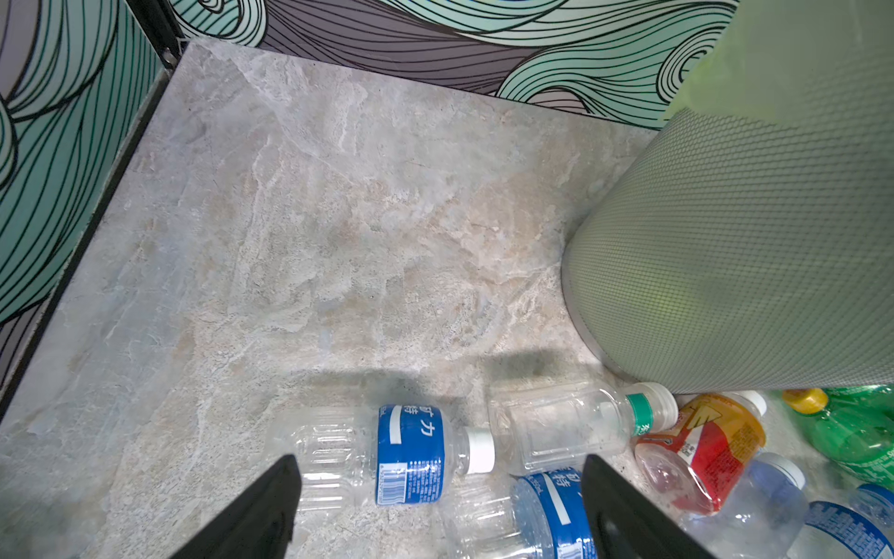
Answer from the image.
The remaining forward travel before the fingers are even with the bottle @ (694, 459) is 10.3 centimeters.
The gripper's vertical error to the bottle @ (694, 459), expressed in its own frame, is 14.3 centimeters down.
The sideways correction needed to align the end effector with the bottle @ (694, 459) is 20.4 centimeters to the right.
